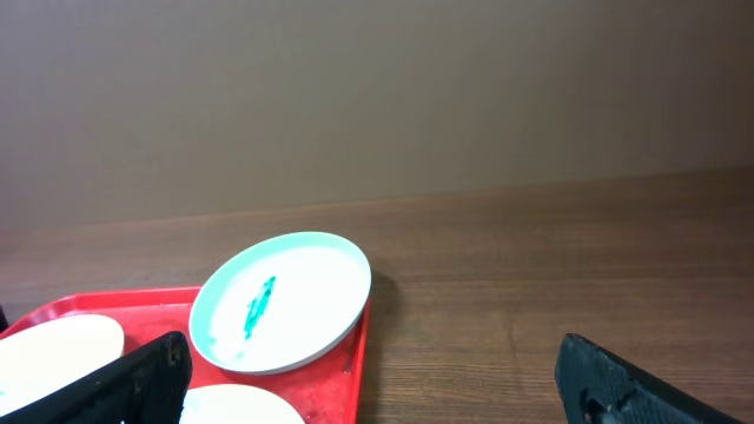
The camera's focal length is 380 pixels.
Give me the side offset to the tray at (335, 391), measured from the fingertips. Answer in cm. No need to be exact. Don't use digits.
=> Three centimetres left.
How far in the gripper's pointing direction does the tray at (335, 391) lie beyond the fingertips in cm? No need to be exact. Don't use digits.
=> Fourteen centimetres.
